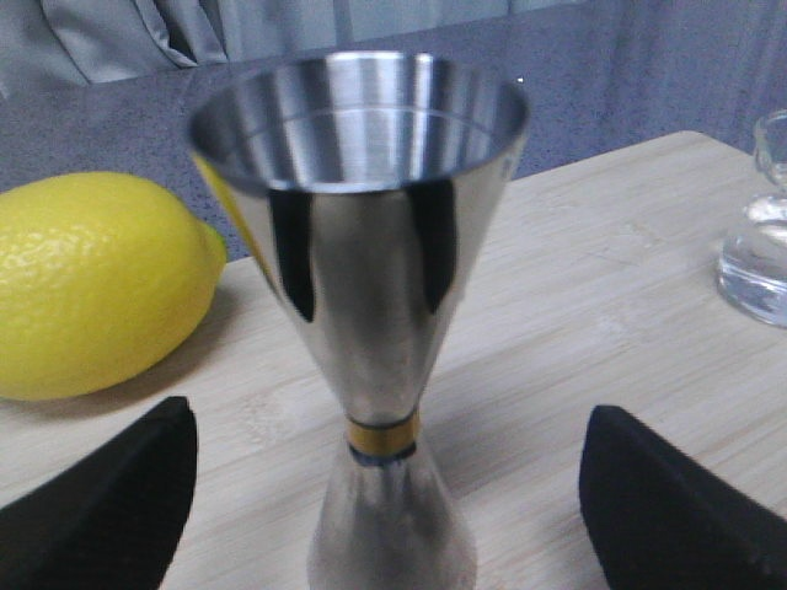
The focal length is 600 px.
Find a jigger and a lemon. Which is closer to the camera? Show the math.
Jigger: at (359, 166), depth ≈ 10.3 cm
Lemon: at (111, 269), depth ≈ 16.7 cm
Depths: 10.3 < 16.7
Closer to the camera: jigger
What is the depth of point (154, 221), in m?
0.179
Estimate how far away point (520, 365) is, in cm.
20.3
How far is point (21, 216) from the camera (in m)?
0.167
